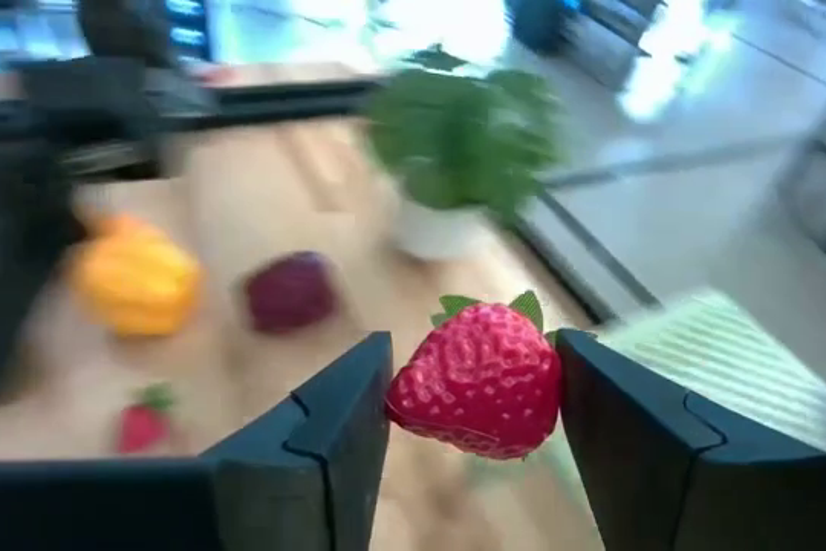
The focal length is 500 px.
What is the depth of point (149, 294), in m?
0.381
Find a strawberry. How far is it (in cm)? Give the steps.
Pixel: (474, 391)
Opposite edges: (414, 353), (558, 403)
Apparent span = √((558 − 414)² + (403 − 353)²) = 152 px
Physical span ≈ 3.0 cm
Depth = focal length × physical span / apparent span = 500 × 3.0 / 152 = 9.9 cm
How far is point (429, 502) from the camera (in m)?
0.371
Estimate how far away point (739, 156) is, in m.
2.938
